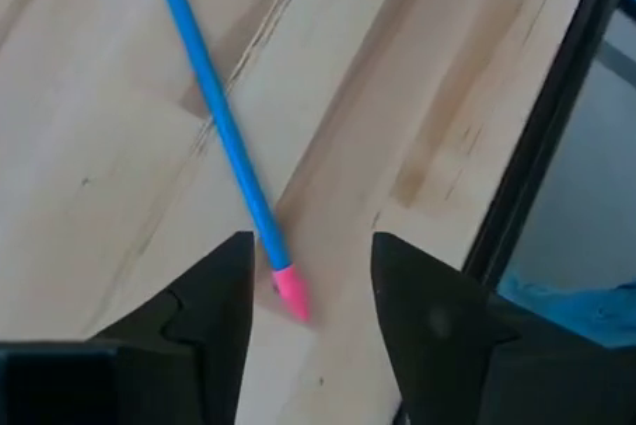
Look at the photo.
Straight-line range from the fingertips to the blue pencil located at (216,118): 3.8 inches.
